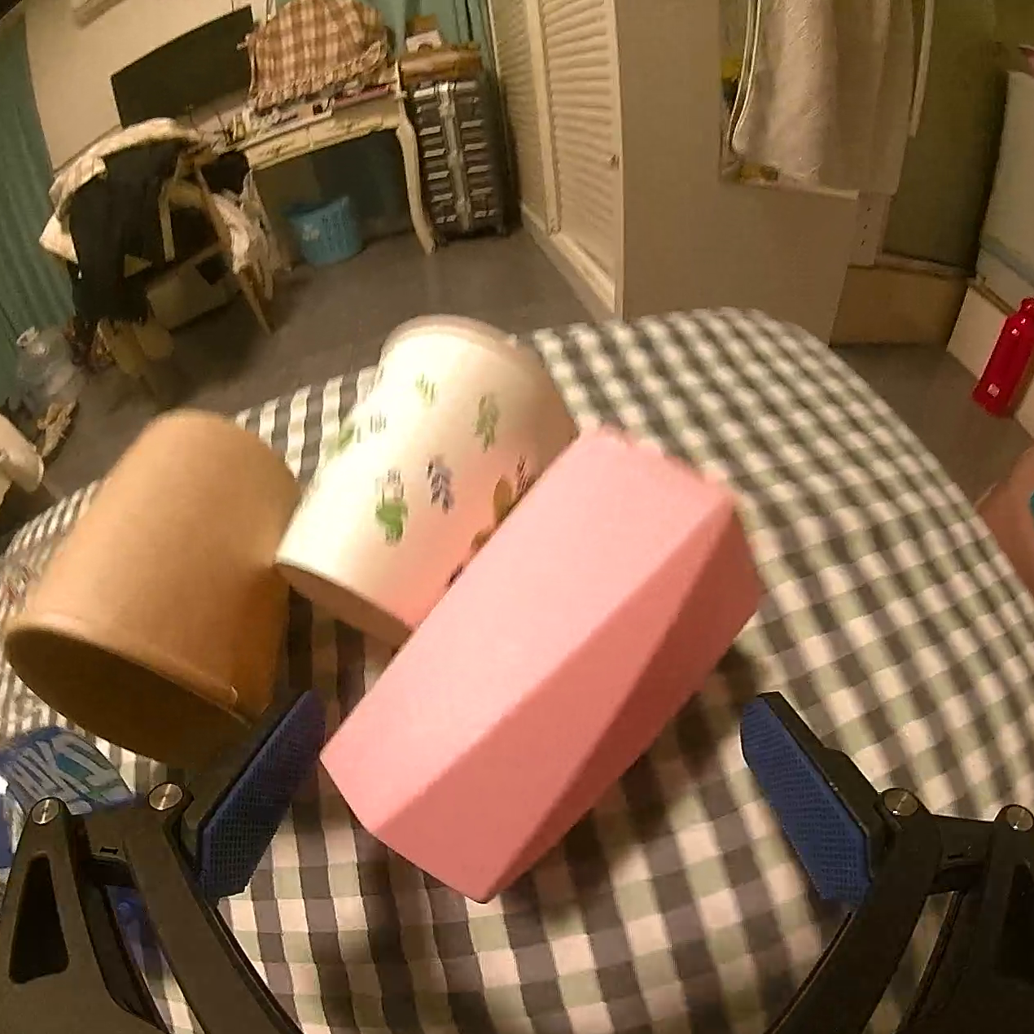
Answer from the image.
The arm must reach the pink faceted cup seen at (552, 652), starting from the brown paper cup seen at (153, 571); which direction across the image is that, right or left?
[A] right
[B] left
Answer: A
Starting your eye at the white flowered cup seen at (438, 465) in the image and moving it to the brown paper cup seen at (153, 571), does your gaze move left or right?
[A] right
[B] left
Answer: B
